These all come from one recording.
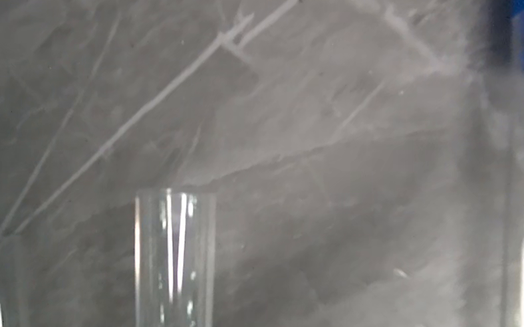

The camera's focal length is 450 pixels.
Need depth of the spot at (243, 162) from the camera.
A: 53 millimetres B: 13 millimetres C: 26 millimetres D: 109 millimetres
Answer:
D
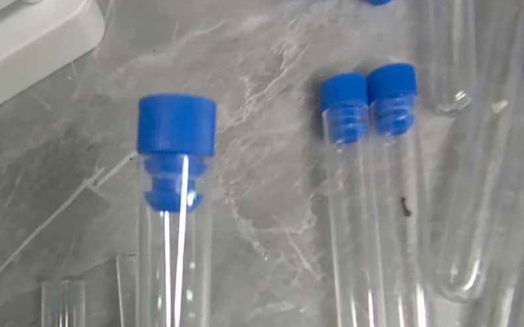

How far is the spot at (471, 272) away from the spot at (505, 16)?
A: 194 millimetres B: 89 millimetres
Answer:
B
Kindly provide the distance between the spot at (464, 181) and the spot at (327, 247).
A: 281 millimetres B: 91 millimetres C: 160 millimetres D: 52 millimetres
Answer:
D
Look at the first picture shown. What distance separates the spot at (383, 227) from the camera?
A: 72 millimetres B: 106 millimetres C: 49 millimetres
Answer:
B
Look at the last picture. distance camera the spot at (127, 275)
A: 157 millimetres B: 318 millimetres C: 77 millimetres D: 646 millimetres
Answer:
A
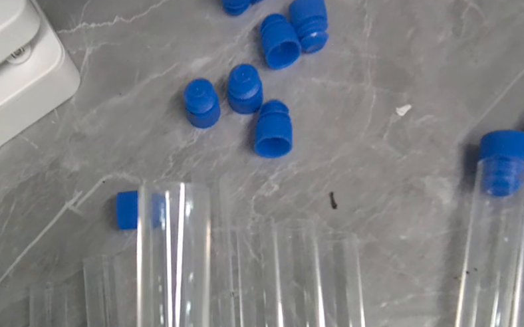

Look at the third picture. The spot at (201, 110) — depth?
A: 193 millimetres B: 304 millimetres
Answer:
A
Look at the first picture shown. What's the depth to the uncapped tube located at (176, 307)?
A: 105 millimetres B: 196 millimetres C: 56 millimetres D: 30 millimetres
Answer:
A
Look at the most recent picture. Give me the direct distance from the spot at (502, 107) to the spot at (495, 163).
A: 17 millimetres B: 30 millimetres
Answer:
B
